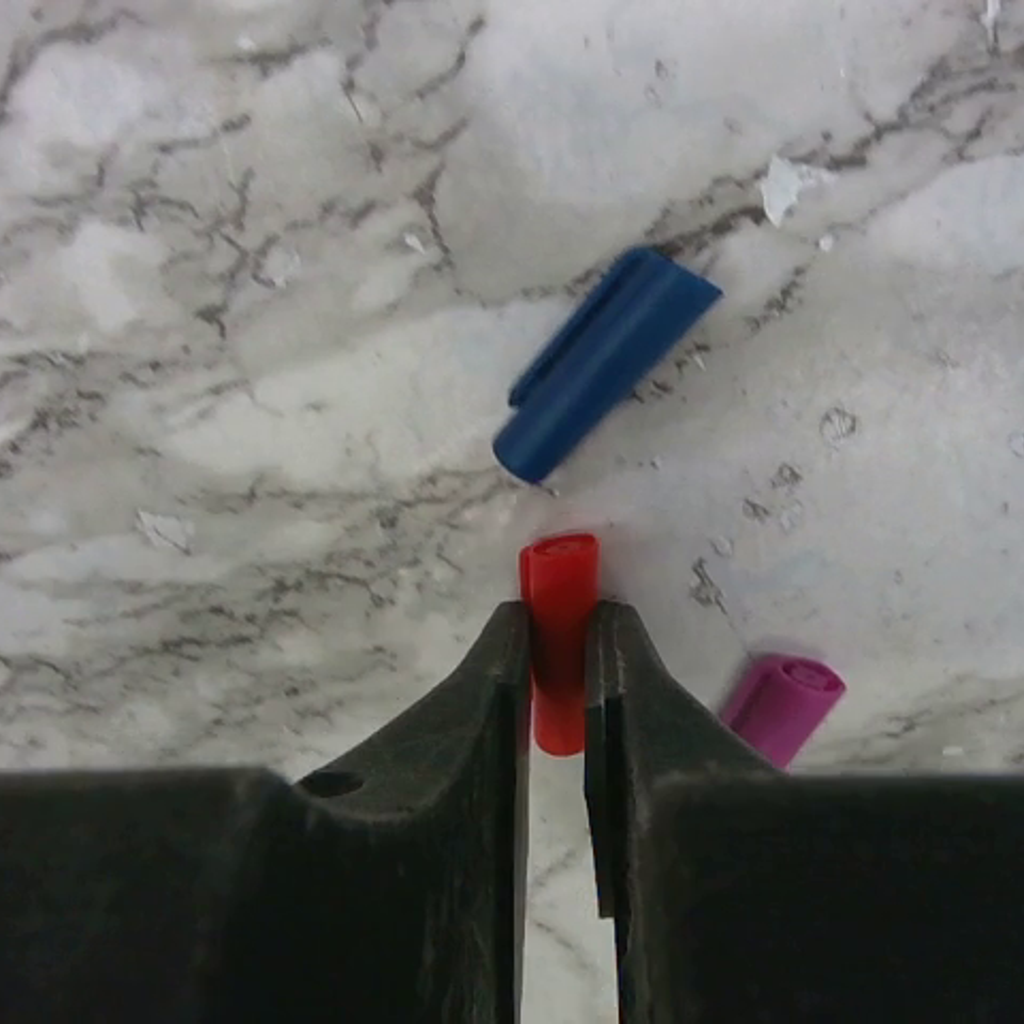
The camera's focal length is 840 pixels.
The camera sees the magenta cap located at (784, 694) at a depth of 14cm.
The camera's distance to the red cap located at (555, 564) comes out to 14cm.
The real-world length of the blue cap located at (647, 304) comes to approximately 4cm.
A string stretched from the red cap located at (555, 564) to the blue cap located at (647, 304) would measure 5cm.
